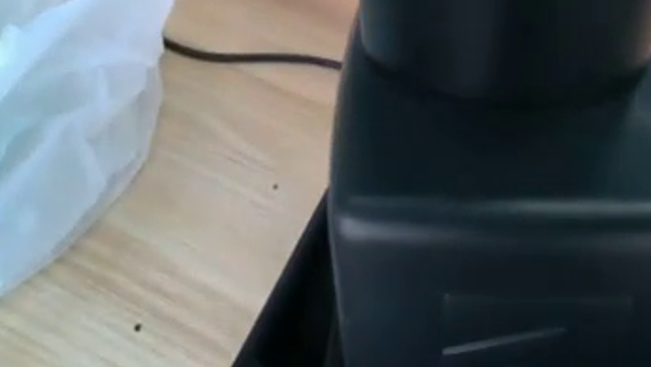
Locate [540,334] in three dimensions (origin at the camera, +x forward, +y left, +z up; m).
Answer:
(0.057, -0.021, -0.015)

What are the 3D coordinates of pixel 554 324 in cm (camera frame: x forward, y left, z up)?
(5.6, -2.2, -1.4)

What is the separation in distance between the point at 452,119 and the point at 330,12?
1.378 ft

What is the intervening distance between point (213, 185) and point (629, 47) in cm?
27.2

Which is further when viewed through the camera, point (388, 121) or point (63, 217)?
point (63, 217)

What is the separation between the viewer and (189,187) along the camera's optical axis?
314 mm

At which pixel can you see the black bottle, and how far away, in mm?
(525, 249), 52 mm

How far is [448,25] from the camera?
6.0 cm

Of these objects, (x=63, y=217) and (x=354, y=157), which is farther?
(x=63, y=217)

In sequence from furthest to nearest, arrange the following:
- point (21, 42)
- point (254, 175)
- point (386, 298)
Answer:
point (254, 175) > point (21, 42) > point (386, 298)

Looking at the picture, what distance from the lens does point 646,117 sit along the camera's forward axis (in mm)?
59

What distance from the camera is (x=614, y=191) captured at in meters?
0.051

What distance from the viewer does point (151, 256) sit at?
0.280 m

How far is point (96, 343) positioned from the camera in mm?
246

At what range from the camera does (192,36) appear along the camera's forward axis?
40.7 centimetres

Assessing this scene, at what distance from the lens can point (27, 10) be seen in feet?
1.014

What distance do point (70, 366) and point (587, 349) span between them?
0.222 meters

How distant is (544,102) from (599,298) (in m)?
0.021
